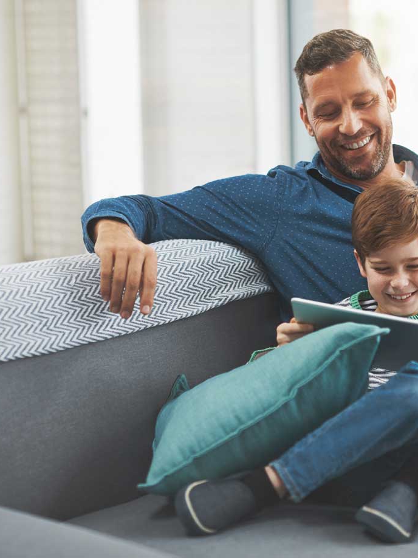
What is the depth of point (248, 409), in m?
1.534
